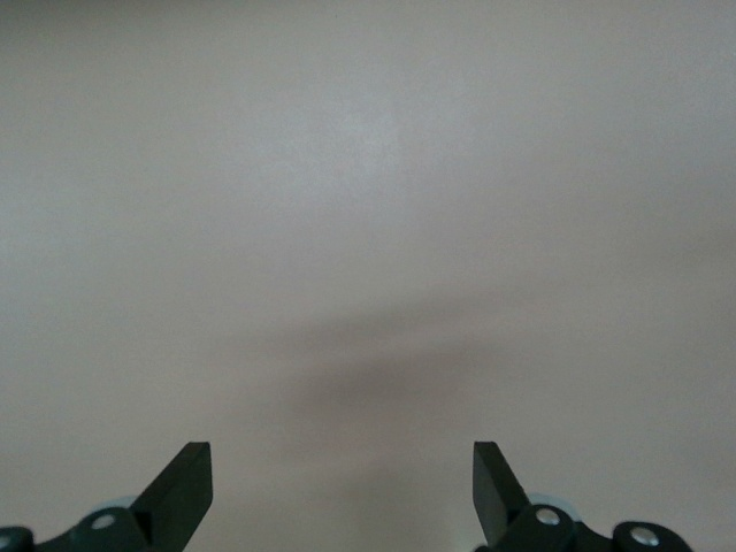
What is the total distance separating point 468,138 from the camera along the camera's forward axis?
0.55m

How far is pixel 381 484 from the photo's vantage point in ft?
2.06

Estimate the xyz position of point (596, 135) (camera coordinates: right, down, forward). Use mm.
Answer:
(279, -181, 549)

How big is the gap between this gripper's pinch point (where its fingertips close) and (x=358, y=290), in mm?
421

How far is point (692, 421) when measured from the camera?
60.6 centimetres

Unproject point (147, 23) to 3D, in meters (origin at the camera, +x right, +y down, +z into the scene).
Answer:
(-0.271, -0.312, 0.535)

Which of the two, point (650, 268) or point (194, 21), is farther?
point (650, 268)

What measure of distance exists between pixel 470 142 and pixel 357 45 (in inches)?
7.12

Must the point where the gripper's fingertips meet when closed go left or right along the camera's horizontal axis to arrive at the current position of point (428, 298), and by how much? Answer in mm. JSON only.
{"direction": "right", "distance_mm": 84}

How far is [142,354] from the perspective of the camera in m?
0.60

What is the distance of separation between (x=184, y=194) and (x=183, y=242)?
0.06 meters

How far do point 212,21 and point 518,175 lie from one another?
418 millimetres

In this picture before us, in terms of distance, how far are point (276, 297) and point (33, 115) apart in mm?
377

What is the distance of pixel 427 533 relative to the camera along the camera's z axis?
63.8 cm

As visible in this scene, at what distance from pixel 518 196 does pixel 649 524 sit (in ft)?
1.65

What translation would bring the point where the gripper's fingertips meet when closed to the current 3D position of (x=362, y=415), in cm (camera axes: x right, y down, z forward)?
(-0.2, 12.2, 44.6)

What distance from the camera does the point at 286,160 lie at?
1.831ft

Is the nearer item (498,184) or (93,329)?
(498,184)

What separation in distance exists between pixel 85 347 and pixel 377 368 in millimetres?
398

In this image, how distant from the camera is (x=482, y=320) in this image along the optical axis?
58.7 cm

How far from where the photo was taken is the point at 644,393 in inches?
23.66

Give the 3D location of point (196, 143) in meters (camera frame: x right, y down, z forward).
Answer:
(-0.220, -0.173, 0.556)

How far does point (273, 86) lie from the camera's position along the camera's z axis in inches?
21.43

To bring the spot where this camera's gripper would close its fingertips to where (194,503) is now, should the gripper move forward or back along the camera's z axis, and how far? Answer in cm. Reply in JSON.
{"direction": "back", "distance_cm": 2.7}

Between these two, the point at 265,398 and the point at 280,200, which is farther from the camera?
the point at 265,398
